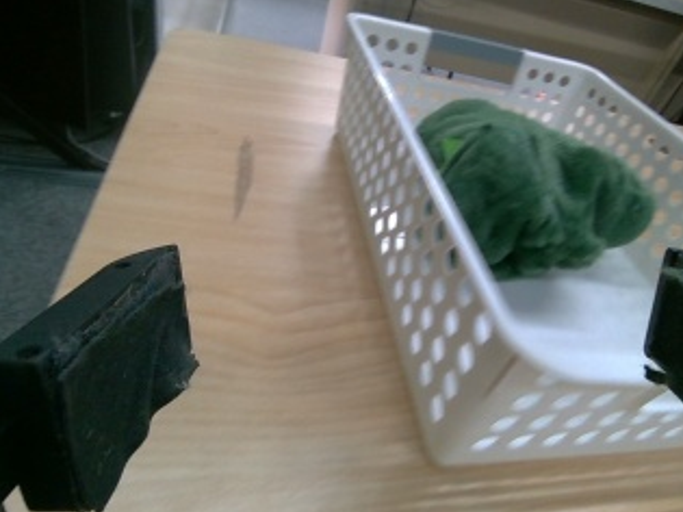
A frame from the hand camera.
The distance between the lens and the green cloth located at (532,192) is 23 centimetres.
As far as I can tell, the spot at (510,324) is 12 centimetres from the camera.
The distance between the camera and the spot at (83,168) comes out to 129 centimetres.
